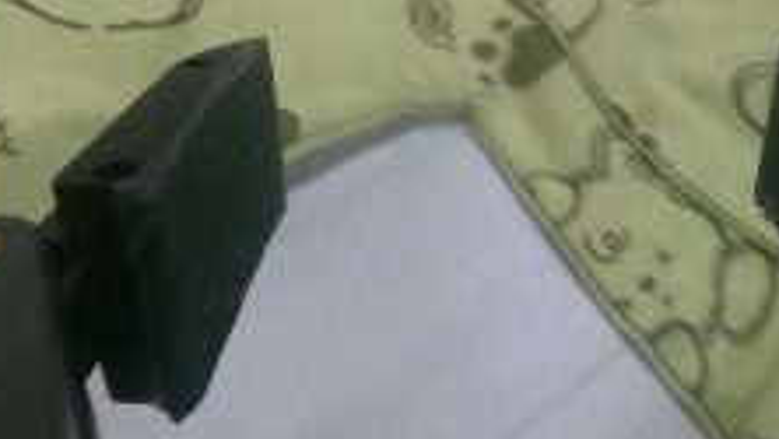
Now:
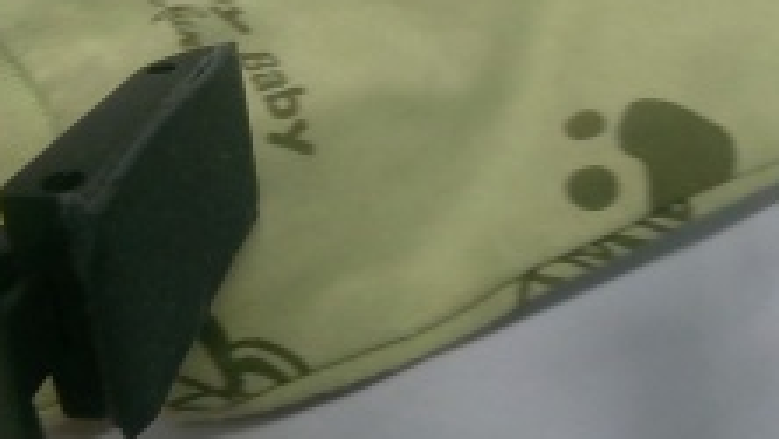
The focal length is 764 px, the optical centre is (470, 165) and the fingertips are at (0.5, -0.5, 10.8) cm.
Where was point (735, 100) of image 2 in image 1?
[306, 96]
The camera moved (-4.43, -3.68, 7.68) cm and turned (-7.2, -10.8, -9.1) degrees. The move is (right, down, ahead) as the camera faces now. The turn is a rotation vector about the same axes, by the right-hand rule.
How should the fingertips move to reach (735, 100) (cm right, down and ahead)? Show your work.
Match in image 1: (306, 96)
Lens distortion: small
Without the rotation = (306, 96) rotated by (7.2, 10.8, 9.1) degrees = (471, -14)
Parallax in x = 471 - 735 = -264 px
Pixels from centre = 471 - 470 = 1 px
Depth = (focal length * move right - pixels from centre * move ahead) / parallax = (764 * (-4.43) - 1 * 7.68) / (-264) = (-3384.52 - 7.68) / (-264) = -3392.2 / (-264) = 12.8 cm
Right of the camera = (x - centre x) * depth / focal length = (735 - 470) * 12.8 / 764 = 4.4 cm
Down from the camera = (y - centre y) * depth / focal length = (100 - 165) * 12.8 / 764 = -1.1 cm
From the fingertips = (right, down, depth) - fingertips = (4.4, -1.1, 12.8) - (0.5, -0.5, 10.8) = (3.9, -0.6, 2.0) cm
Between the fingers? no
